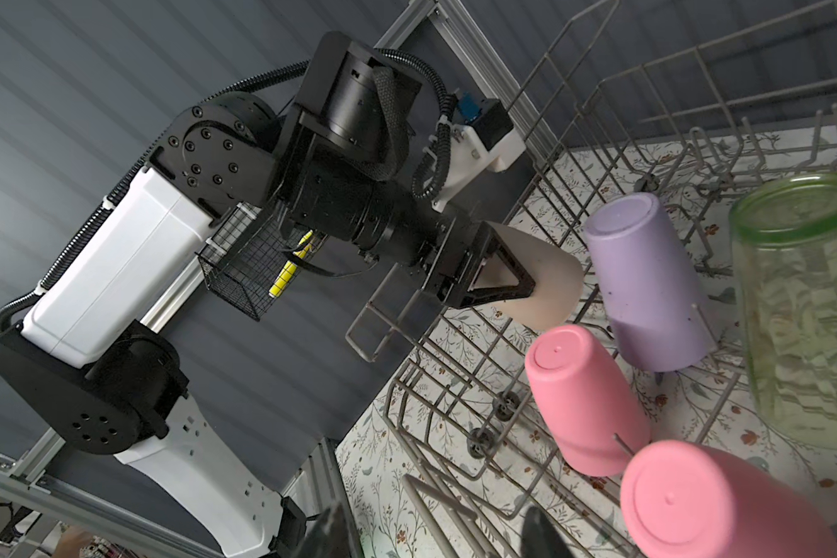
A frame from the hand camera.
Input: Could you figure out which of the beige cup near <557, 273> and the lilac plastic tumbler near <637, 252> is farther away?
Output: Looks like the beige cup.
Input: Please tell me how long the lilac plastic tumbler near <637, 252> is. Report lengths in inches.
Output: It comes to about 5.6 inches.
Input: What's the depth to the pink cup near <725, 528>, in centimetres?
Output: Estimated at 19.3 centimetres.
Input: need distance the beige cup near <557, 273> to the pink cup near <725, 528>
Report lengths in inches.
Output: Estimated: 8.5 inches.
